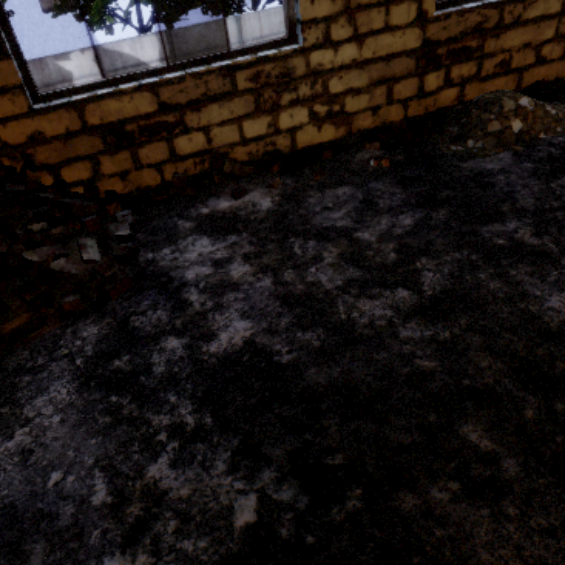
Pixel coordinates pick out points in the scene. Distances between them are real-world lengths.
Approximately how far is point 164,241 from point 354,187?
6.66ft

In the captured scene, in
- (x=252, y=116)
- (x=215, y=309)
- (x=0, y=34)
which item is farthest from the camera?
(x=252, y=116)

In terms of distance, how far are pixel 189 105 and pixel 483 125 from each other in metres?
3.24

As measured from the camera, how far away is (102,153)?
565 cm

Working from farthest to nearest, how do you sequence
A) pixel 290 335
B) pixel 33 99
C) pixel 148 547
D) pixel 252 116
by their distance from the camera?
pixel 252 116, pixel 33 99, pixel 290 335, pixel 148 547

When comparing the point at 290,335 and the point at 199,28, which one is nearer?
the point at 290,335

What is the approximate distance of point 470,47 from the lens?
6603 millimetres

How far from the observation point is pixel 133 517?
2421 millimetres

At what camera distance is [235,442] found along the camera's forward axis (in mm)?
2776

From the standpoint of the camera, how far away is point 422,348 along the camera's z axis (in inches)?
129

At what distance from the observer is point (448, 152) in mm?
5801

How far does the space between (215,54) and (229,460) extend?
4.59 m

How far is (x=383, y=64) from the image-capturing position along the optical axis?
6.31m

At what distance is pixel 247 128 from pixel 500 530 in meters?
5.06

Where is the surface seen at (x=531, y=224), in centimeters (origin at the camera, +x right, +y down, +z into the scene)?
(208, -44, 439)

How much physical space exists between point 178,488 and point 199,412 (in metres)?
0.55

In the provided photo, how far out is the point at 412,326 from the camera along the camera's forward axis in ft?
11.4

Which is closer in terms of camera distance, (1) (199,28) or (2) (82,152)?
(2) (82,152)

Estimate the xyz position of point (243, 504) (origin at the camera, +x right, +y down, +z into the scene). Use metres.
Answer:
(-0.21, 1.17, 2.43)

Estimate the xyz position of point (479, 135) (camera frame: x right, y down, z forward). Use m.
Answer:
(2.15, -1.55, 5.89)

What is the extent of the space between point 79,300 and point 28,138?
2.26 metres

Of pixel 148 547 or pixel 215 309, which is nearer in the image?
pixel 148 547

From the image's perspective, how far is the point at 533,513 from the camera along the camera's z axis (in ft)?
7.38
